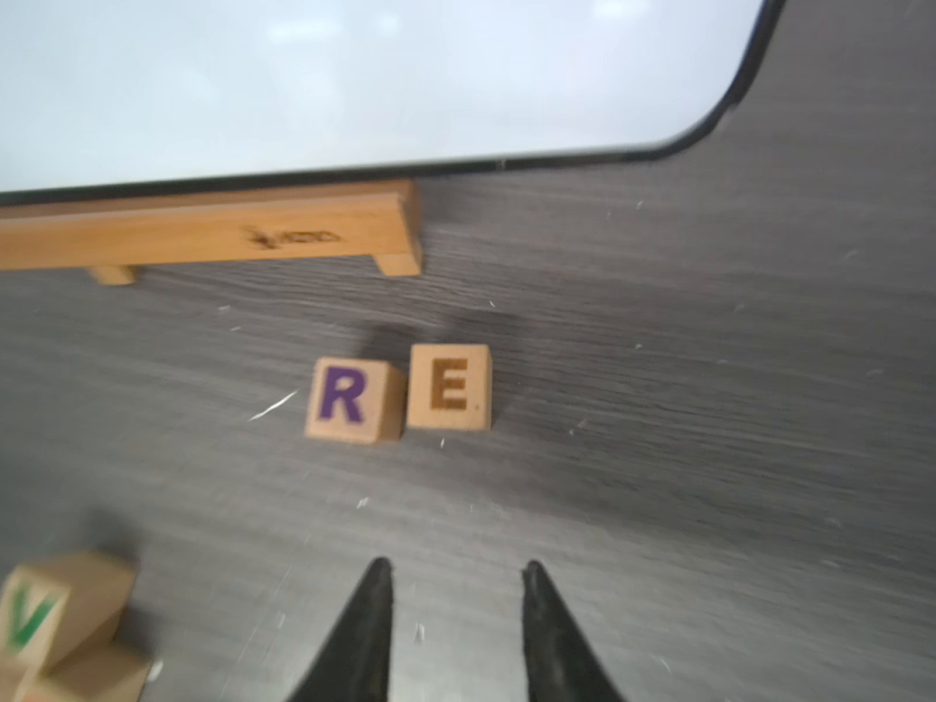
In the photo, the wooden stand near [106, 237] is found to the left of the gripper.
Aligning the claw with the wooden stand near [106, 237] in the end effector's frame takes 15.1 cm left and 5.6 cm up.
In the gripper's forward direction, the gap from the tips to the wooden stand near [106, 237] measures 9.8 cm.
